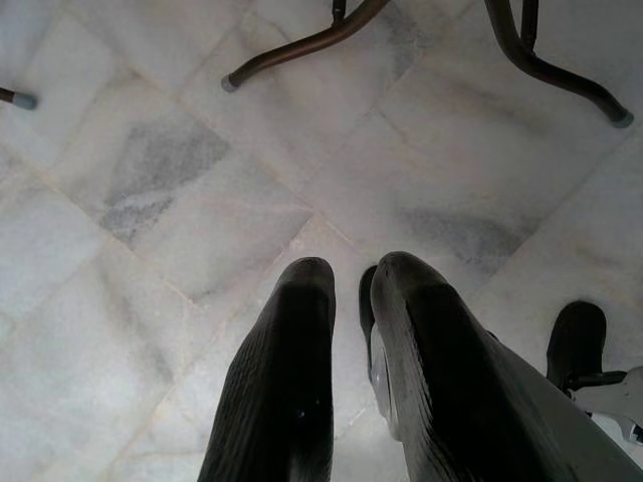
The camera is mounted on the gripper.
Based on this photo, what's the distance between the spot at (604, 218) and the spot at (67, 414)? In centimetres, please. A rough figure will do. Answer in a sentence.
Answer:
I get 93 centimetres.
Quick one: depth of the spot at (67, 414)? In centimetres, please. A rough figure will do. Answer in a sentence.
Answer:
It's roughly 70 centimetres from the lens.
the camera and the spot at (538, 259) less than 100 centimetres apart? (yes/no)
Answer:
Yes.
